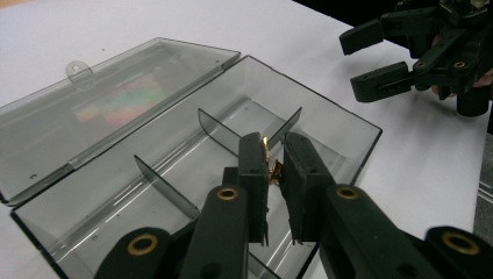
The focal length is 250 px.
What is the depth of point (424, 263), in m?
0.047
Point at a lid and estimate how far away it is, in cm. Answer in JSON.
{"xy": [69, 121], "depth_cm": 20.5}
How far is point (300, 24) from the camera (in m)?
0.351
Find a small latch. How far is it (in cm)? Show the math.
Pixel: (77, 70)
Edges: (72, 81), (89, 68)
Span in pixels = sqrt((89 - 72)^2 + (81 - 68)^2) = 21 px
Physical span: about 2.0 cm
Distance from the camera = focal length * physical span / span in pixels = 250 * 2.0 / 21 = 23.8 cm
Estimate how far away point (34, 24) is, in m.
0.278
